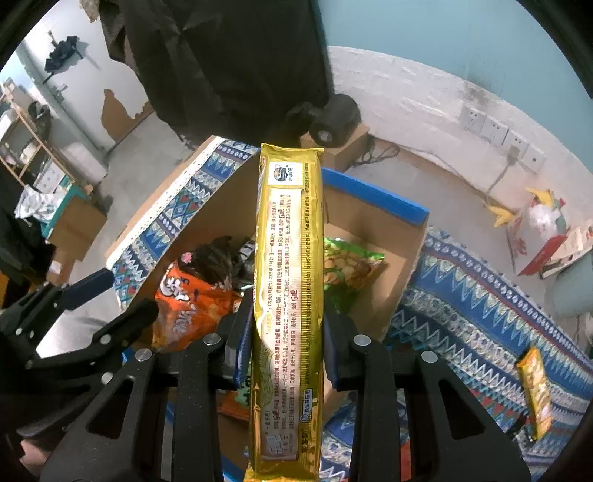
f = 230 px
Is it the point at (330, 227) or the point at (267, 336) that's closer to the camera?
Between the point at (330, 227) and the point at (267, 336), the lens is nearest to the point at (267, 336).
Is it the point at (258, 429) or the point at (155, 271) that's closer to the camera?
Between the point at (258, 429) and the point at (155, 271), the lens is nearest to the point at (258, 429).
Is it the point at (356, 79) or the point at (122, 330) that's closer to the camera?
Between the point at (356, 79) and the point at (122, 330), the lens is nearest to the point at (122, 330).
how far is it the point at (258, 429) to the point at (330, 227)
Going straight from the point at (258, 429) to the point at (330, 227) covers 27.8 cm.
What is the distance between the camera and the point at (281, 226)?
Along the camera's viewing axis, the point at (281, 226) is 10.8 cm out.
